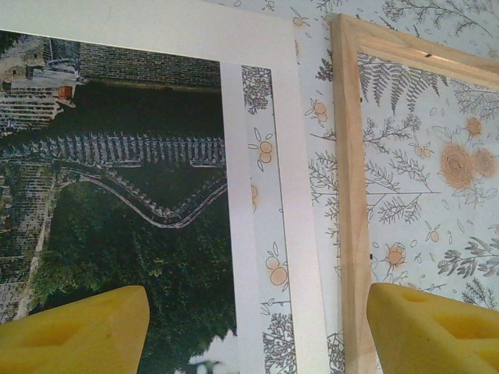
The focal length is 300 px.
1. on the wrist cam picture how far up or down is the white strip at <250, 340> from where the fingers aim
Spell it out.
down four inches
